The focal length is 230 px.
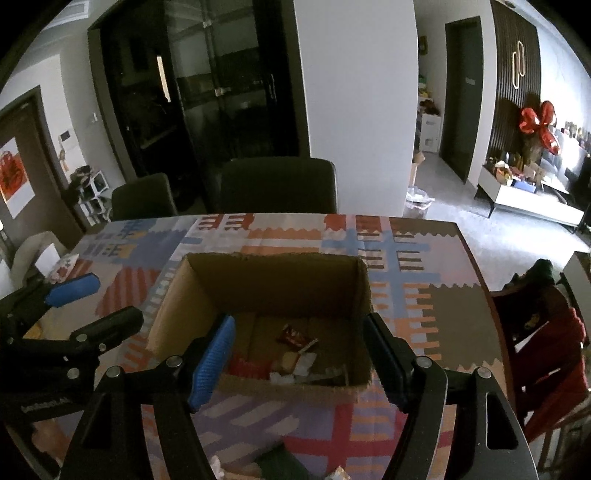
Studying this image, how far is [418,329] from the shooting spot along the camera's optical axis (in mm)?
325

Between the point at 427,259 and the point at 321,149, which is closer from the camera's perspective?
the point at 427,259

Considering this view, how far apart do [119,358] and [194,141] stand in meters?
1.45

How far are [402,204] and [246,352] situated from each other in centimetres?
134.9

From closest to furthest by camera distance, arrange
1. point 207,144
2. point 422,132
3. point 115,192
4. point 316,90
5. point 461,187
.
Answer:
point 115,192 < point 316,90 < point 207,144 < point 461,187 < point 422,132

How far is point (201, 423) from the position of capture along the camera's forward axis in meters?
0.25

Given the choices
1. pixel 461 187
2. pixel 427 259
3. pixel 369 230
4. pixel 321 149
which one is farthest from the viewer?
pixel 461 187

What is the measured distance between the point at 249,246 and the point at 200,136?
1.23 metres

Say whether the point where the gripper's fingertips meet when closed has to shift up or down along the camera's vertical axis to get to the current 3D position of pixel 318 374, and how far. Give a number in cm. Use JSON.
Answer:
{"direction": "down", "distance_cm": 12.9}

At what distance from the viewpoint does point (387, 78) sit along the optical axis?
0.82 m

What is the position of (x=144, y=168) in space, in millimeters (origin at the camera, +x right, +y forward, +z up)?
(-1325, 1525, 740)

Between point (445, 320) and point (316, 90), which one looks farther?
point (316, 90)

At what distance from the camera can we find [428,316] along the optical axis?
0.34 m

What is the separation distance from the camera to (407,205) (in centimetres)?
141.8

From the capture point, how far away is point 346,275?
26.8cm

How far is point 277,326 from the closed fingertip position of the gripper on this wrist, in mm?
239

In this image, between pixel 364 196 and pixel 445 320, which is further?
pixel 364 196

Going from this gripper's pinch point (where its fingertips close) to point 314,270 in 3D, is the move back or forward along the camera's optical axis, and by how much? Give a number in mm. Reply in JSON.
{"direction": "forward", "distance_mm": 140}

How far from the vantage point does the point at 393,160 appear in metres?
1.15

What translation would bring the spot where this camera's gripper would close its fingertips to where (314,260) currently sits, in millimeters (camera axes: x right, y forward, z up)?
(17, 130, 29)

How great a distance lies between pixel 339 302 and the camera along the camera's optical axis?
31.0 cm

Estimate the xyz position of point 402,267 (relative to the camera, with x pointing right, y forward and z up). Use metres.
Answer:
(0.207, 0.423, -0.026)

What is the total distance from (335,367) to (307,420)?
86 millimetres

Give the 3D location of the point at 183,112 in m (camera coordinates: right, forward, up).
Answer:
(-0.764, 1.149, 0.935)

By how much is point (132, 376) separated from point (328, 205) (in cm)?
58.5

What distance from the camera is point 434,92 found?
2237 mm

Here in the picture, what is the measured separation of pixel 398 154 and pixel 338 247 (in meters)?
0.96
